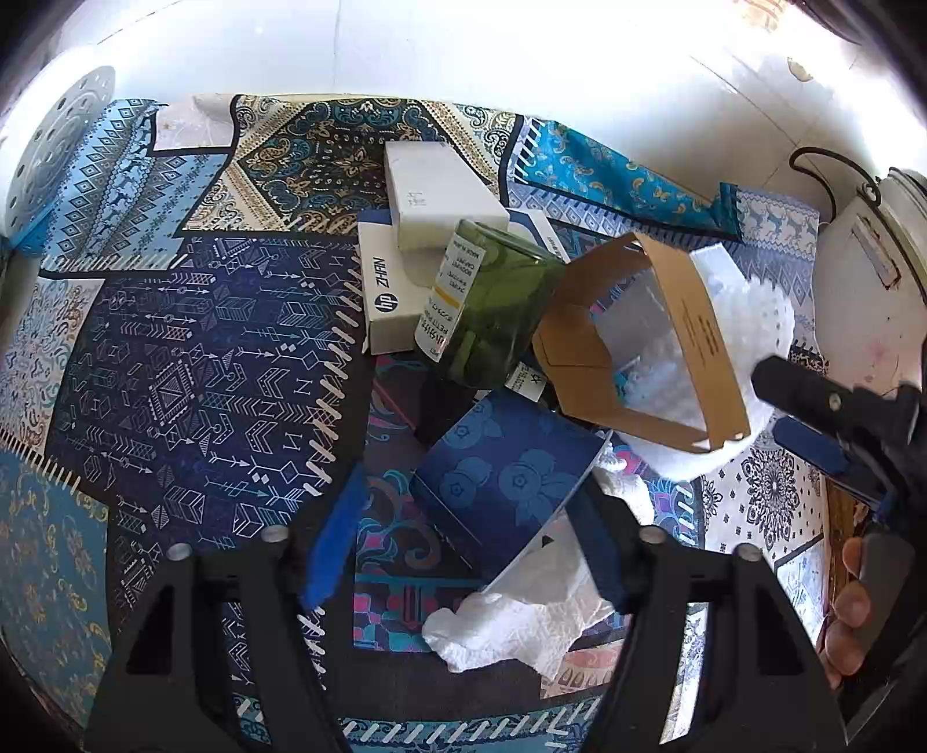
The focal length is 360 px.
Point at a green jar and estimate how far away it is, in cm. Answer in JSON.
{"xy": [493, 313], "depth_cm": 10.9}
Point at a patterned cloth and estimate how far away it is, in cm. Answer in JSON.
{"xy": [186, 371], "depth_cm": 14.2}
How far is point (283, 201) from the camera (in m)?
0.202
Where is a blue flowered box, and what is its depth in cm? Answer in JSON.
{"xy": [504, 481], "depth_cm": 9.7}
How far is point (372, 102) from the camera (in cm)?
20.2
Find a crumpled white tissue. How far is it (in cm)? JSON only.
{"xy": [522, 620], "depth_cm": 11.2}
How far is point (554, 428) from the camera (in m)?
0.107
